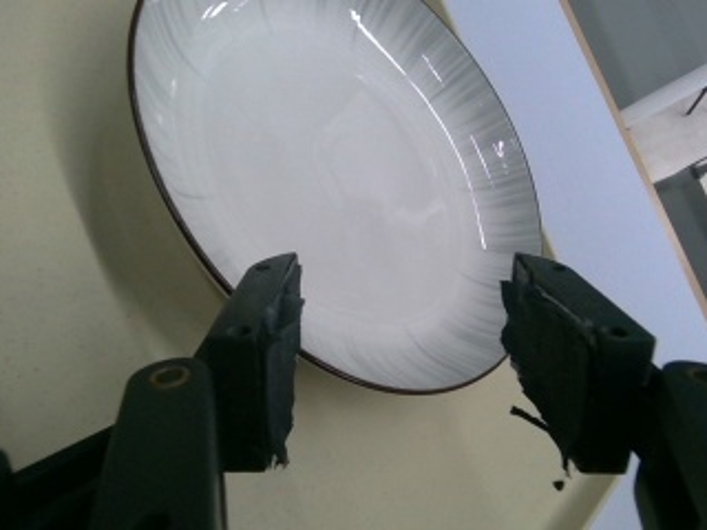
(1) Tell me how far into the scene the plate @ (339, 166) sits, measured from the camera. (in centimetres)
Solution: Approx. 19.8 centimetres.
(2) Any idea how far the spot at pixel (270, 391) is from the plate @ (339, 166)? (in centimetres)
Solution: Approx. 13.8 centimetres.
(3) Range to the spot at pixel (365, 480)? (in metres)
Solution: Approx. 0.167 metres.
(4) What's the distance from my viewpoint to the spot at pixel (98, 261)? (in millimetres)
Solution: Approx. 138 millimetres.
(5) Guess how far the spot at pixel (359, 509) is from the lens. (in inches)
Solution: Approx. 6.4 inches.
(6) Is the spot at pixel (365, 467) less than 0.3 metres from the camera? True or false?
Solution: True.
